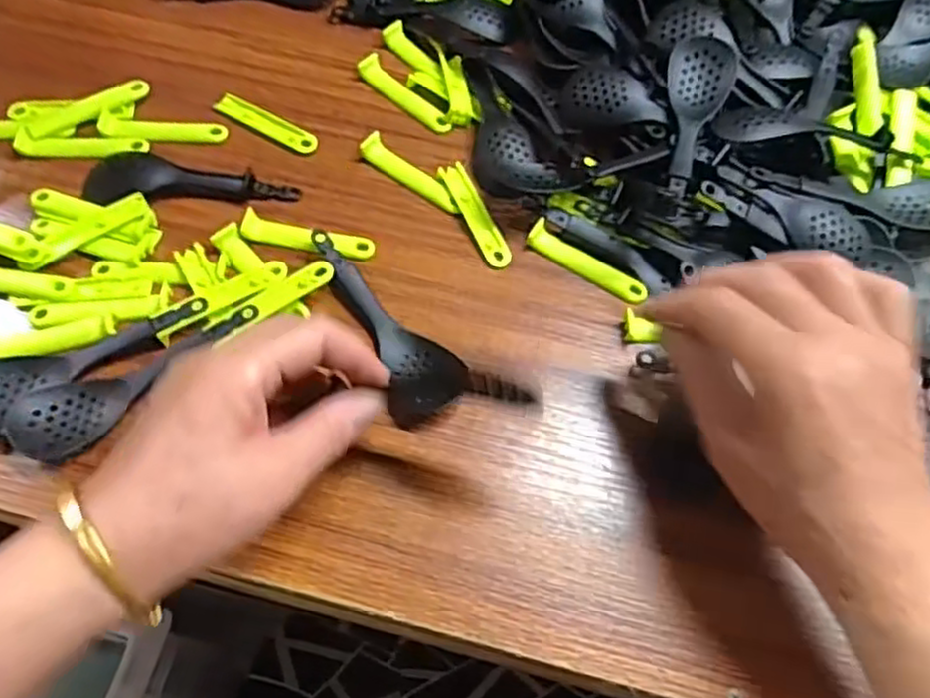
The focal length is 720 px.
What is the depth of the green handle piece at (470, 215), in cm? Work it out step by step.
Opposite edges: (447, 166), (504, 268)
Actual size across the view ~ 7.1 cm
Size in the image = sqrt((504 - 447)**2 + (268 - 166)**2) = 117 px
Depth = focal length * actual size / size in the image = 720 * 7.1 / 117 = 43.7 cm
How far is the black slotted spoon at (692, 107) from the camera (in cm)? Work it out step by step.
Opposite edges: (725, 42), (668, 190)
Actual size across the view ~ 9.4 cm
Size in the image = sqrt((725 - 668)**2 + (190 - 42)**2) = 159 px
Depth = focal length * actual size / size in the image = 720 * 9.4 / 159 = 42.6 cm
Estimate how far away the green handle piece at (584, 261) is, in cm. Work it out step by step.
Opposite edges: (530, 229), (640, 303)
Actual size across the view ~ 7.8 cm
Size in the image = sqrt((640 - 530)**2 + (303 - 229)**2) = 133 px
Depth = focal length * actual size / size in the image = 720 * 7.8 / 133 = 42.2 cm
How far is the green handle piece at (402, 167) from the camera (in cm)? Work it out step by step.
Opposite edges: (363, 139), (456, 215)
Actual size across the view ~ 7.4 cm
Size in the image = sqrt((456 - 363)**2 + (215 - 139)**2) = 120 px
Depth = focal length * actual size / size in the image = 720 * 7.4 / 120 = 44.4 cm
